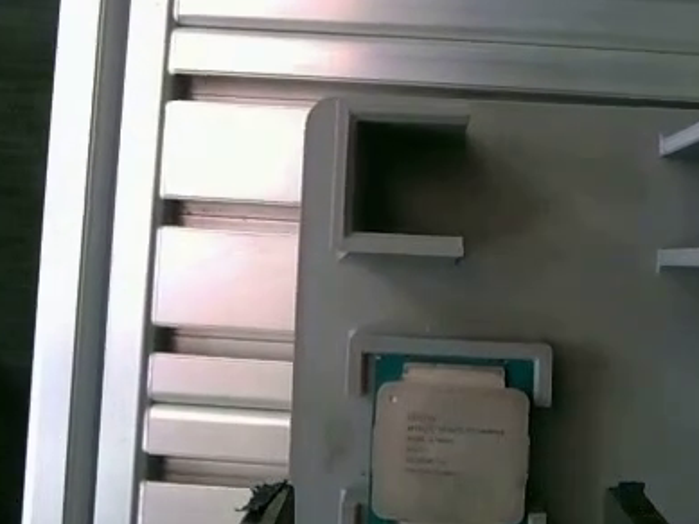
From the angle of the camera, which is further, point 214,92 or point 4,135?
point 4,135

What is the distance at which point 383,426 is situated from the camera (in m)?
0.201

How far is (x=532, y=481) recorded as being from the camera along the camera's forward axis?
212 millimetres

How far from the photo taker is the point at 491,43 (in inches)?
8.54

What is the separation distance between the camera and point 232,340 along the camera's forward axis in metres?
0.229

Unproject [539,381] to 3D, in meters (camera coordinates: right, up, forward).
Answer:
(0.054, -0.033, 0.199)

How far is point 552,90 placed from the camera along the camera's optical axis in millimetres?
215

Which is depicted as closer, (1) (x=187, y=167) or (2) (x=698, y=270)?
(2) (x=698, y=270)

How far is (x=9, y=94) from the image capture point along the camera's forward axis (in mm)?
1111

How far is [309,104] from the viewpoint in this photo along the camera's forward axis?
0.225 metres

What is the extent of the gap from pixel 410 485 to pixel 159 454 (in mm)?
82

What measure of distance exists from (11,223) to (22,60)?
250 millimetres

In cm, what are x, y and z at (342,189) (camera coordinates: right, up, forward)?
(-0.2, 1.8, 17.7)

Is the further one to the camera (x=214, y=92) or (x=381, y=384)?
(x=214, y=92)

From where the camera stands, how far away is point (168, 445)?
23.0cm

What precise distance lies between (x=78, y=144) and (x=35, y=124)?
97.5 centimetres

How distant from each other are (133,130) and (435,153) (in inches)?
3.77

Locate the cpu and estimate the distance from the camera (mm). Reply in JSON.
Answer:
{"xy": [450, 456], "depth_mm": 199}
